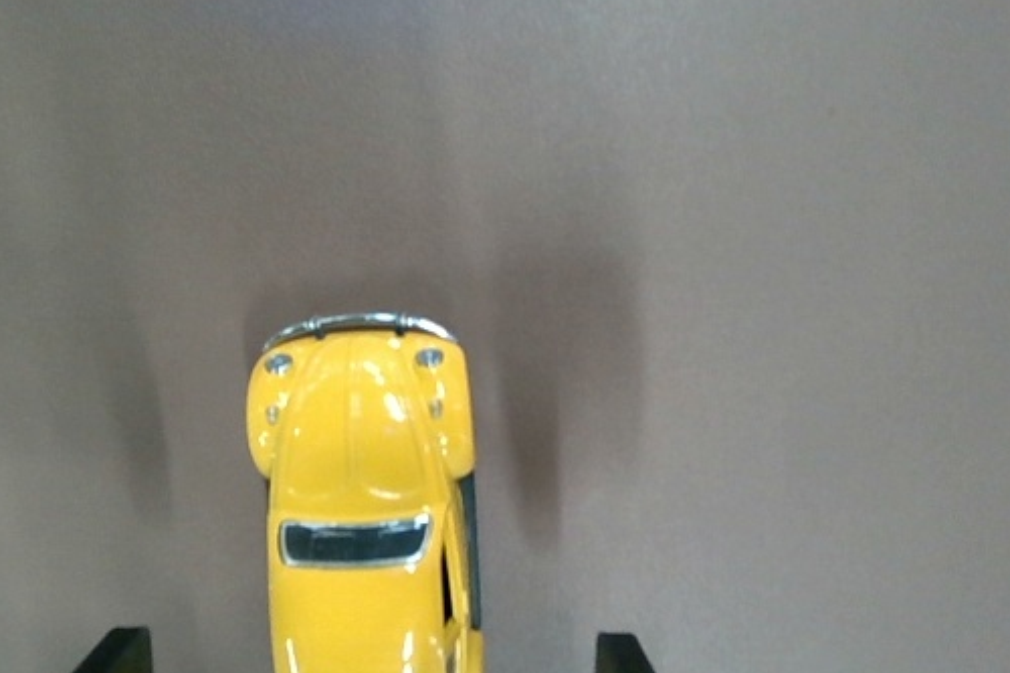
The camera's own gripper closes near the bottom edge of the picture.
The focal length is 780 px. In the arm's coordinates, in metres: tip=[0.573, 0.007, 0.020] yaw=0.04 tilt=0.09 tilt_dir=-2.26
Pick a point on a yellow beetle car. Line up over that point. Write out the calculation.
Yellow beetle car: at (368, 577)
Where the gripper would land: (381, 651)
Offset right in the image ≈ 0.000 m
Offset up in the image ≈ 0.022 m
Image right, in the arm's axes = (cos(yaw), sin(yaw)) = (cos(0.04), sin(0.04)) = (0.999, 0.040)
Image up, in the arm's axes = (-sin(yaw), cos(yaw)) = (-0.040, 0.999)
Move = offset right * image right + offset up * image up = 0.000 * (0.999, 0.040) + 0.022 * (-0.040, 0.999) = (-0.001, 0.022) m
Goal = tip + move = (0.573, 0.007) + (-0.001, 0.022) = (0.572, 0.029) m
Distance to move = sqrt((-0.001)^2 + 0.022^2) = 0.022 m
Already lined up (within 0.02 m)? 0.022 >= 0.02, so no
